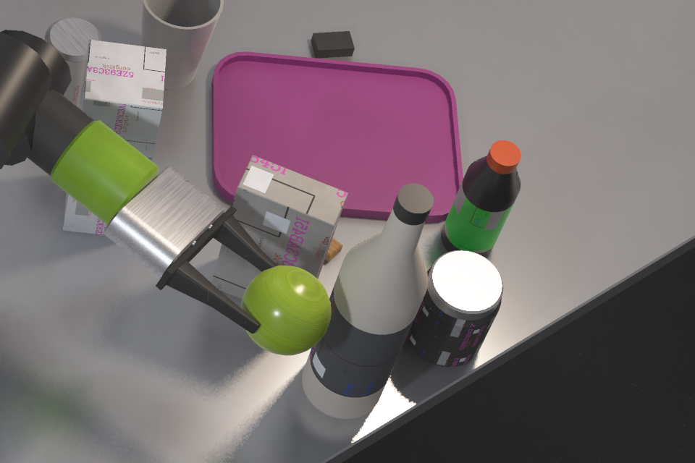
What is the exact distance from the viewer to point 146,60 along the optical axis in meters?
1.808

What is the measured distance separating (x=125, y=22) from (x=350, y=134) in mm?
259

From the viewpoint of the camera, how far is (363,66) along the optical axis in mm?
2110

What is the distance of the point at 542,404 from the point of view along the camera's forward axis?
9.035 feet

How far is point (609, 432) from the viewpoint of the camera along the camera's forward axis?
108.27 inches

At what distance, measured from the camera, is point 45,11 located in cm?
208.0

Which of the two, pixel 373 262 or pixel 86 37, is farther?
pixel 86 37

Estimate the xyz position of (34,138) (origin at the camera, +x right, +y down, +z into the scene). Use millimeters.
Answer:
(-261, -78, 1702)

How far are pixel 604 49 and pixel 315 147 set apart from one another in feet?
1.203

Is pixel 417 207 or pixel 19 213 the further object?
pixel 19 213

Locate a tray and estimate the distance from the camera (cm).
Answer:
(338, 127), 206.9 cm

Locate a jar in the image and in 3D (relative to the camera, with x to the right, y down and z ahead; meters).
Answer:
(456, 309), at (0.099, 0.071, 1.856)

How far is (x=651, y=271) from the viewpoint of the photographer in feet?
6.826

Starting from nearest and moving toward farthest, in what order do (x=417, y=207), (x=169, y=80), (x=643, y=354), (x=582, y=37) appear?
(x=417, y=207) → (x=169, y=80) → (x=582, y=37) → (x=643, y=354)

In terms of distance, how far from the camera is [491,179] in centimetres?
191.9

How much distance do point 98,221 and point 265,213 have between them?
192 mm

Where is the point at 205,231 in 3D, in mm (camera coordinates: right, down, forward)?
(-120, 0, 1731)

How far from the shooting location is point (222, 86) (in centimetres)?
206.8
